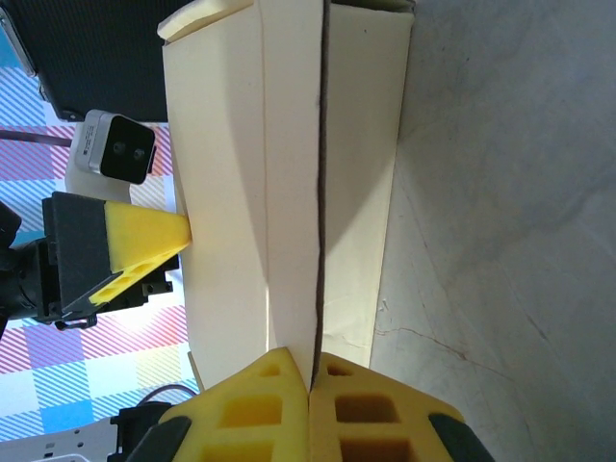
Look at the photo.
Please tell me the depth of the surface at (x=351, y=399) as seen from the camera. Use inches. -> It's about 2.8 inches away.
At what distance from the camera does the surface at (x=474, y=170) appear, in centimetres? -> Depth: 7.8 centimetres.
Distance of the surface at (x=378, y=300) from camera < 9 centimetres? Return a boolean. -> False
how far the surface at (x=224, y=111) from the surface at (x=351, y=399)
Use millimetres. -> Straight line: 94 millimetres.
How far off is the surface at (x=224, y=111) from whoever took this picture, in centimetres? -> I'd estimate 12.3 centimetres.
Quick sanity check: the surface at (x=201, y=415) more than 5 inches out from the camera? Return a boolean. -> False
